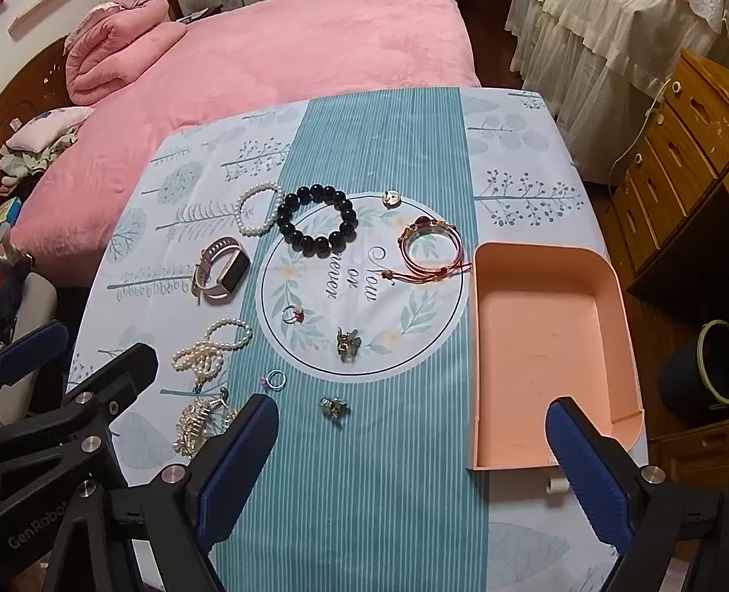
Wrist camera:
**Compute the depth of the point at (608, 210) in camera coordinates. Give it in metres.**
approximately 1.033 metres

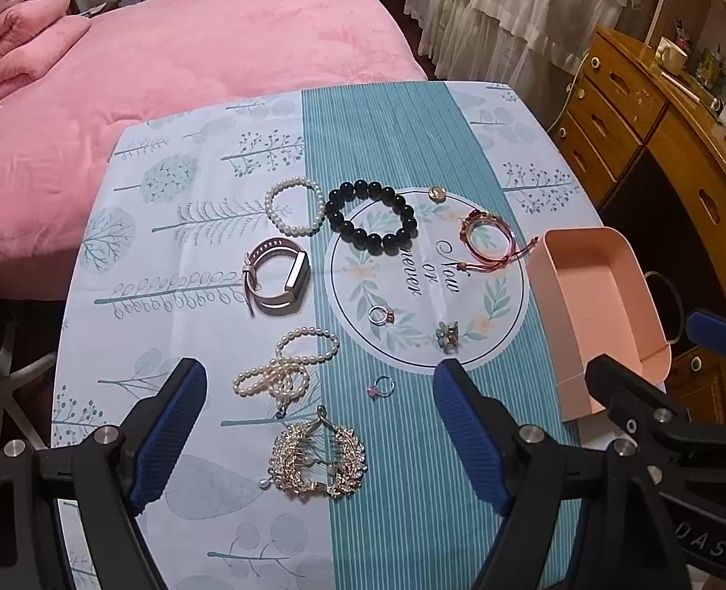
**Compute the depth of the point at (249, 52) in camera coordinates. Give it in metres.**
approximately 0.754 metres

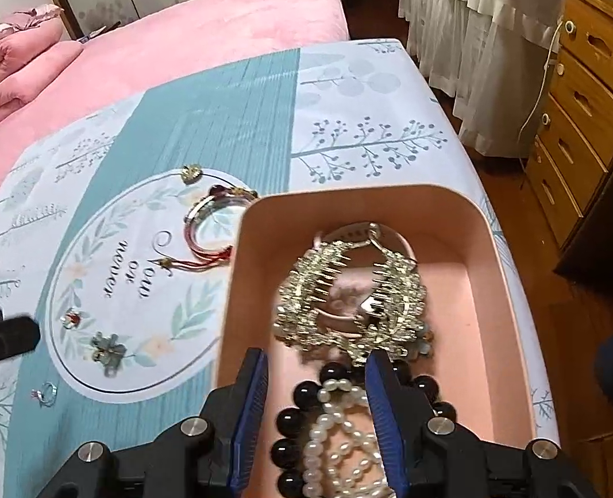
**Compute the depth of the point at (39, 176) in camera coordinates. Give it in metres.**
approximately 0.390 metres

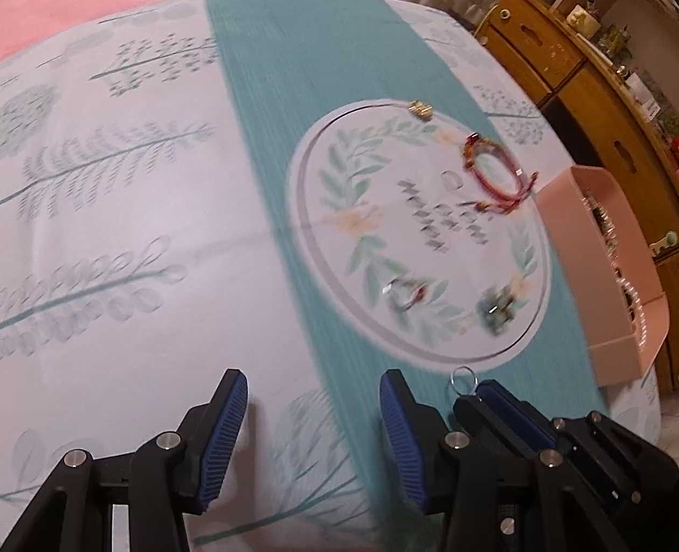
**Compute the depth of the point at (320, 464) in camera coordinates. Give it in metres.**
approximately 0.134 metres

